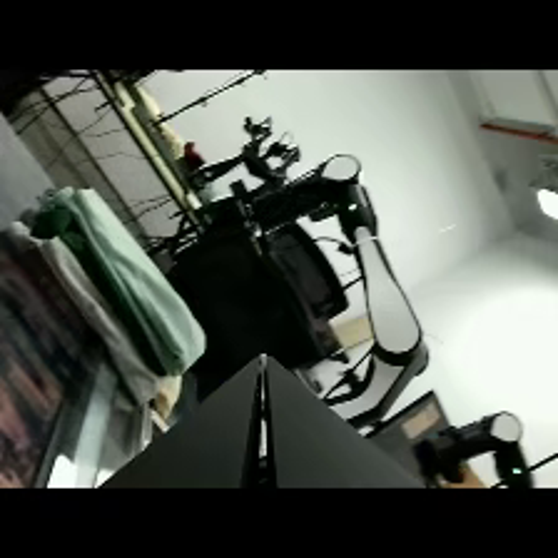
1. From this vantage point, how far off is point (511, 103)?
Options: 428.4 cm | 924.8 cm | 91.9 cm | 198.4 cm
428.4 cm
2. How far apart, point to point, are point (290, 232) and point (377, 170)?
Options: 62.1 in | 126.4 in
126.4 in
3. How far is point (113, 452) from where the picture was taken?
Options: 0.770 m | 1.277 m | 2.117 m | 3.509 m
0.770 m
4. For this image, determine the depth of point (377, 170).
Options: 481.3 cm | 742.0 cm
481.3 cm
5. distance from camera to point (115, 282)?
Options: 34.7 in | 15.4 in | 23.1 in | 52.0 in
34.7 in
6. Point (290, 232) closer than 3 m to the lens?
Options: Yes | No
Yes
